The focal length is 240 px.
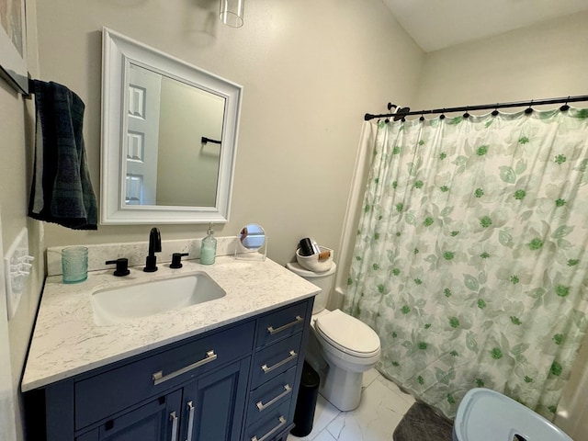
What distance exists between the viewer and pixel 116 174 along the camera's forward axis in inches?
39.7

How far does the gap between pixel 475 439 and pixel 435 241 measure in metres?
1.04

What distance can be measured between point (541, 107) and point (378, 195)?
1158 millimetres

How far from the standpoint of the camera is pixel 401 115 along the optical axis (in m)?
1.76

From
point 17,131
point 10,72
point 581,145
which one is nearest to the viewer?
point 10,72

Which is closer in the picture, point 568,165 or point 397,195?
point 568,165

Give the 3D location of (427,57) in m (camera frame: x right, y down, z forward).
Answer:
(1.19, -1.46, 2.19)

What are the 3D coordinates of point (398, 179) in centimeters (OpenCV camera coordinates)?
(78, -30, 182)

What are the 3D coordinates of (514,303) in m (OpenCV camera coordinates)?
(1.23, 0.46, 1.37)

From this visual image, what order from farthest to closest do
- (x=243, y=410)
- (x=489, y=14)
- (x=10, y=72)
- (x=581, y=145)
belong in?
1. (x=489, y=14)
2. (x=581, y=145)
3. (x=243, y=410)
4. (x=10, y=72)

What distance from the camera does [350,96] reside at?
177 cm

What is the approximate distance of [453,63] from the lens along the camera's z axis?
2.03 meters

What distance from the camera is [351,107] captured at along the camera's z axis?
1.80 meters

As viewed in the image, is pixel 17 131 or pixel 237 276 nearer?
pixel 17 131

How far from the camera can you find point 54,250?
0.92 meters

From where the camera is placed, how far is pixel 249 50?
1243 millimetres

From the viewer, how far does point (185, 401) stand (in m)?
0.80

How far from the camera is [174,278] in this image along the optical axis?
1094 millimetres

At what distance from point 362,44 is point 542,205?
1486mm

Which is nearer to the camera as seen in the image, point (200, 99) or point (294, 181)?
point (200, 99)

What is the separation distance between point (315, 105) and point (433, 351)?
183cm

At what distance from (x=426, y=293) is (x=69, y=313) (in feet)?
6.11

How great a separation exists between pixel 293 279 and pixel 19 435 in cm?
93
